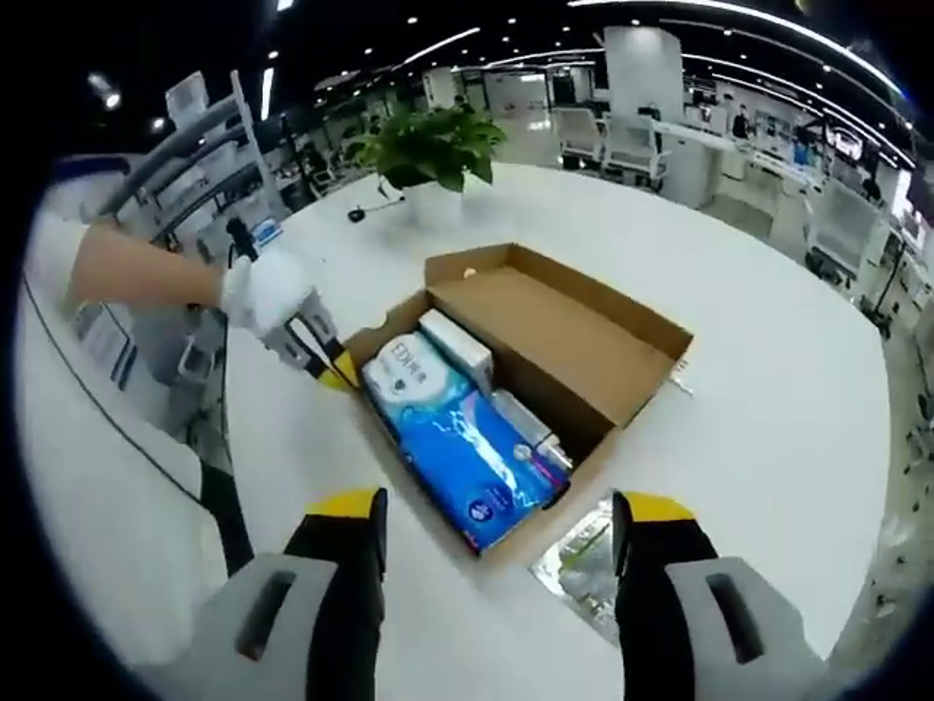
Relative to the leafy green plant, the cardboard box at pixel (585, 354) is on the right in the image.
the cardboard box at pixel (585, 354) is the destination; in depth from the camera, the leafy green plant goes closer
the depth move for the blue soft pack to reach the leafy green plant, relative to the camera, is farther
